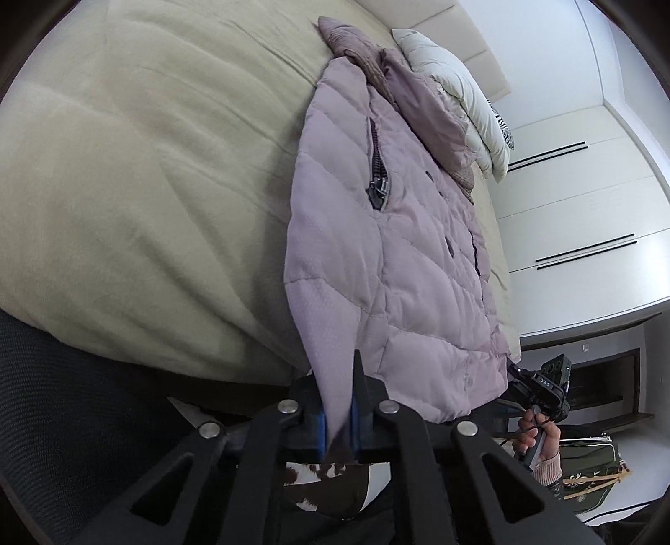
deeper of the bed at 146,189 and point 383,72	Point 383,72.
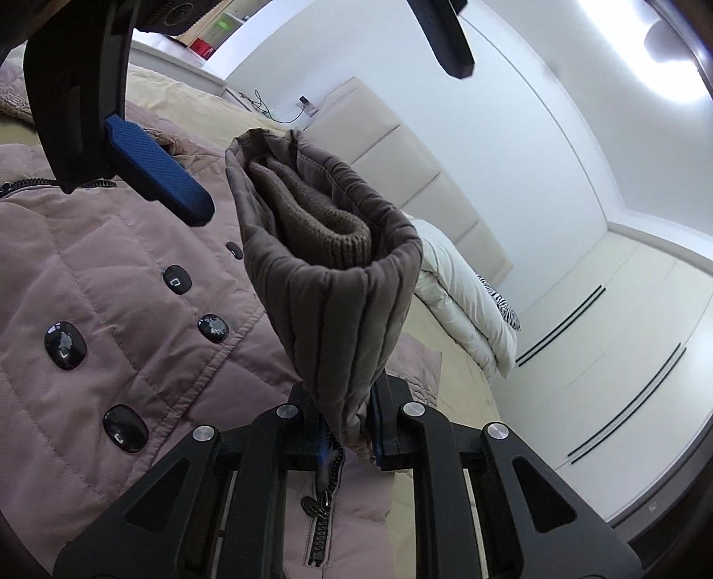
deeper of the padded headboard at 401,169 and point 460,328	The padded headboard at 401,169.
